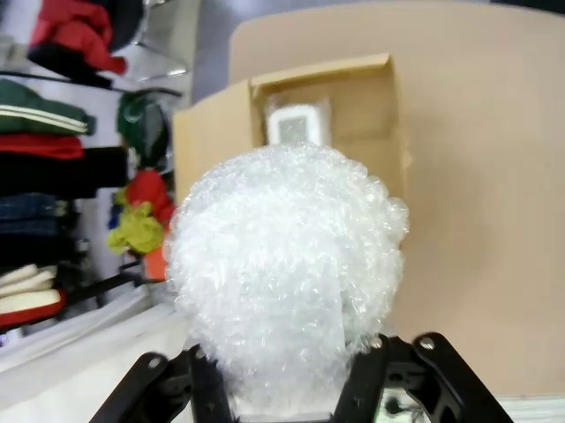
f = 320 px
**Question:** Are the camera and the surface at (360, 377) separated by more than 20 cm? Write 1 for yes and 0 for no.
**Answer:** 0

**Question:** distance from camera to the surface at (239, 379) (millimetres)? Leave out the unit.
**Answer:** 96

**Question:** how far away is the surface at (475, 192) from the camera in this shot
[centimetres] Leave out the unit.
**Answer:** 38

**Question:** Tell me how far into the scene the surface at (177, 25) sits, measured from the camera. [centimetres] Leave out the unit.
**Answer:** 162

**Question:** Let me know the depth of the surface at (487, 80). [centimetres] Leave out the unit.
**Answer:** 35

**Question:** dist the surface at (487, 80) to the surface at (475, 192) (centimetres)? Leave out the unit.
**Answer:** 16

